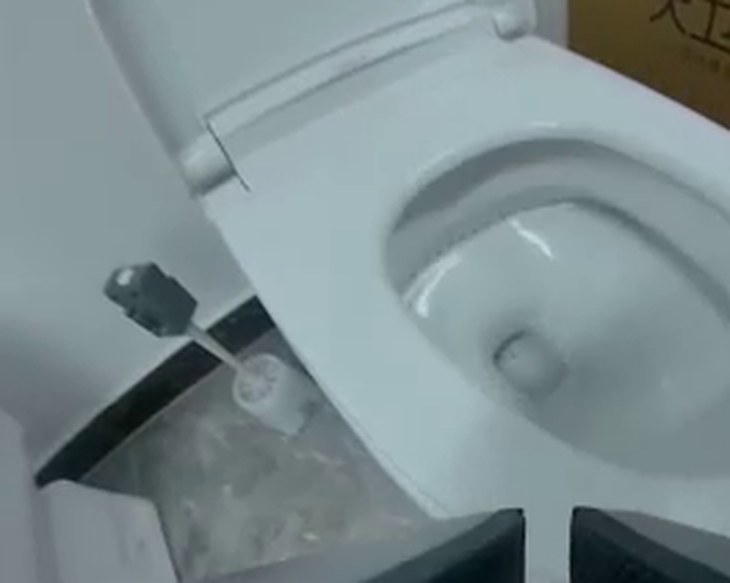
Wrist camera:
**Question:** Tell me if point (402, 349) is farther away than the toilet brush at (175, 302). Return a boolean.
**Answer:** false

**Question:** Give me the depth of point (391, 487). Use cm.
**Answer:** 62.3

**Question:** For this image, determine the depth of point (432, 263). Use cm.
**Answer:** 45.1

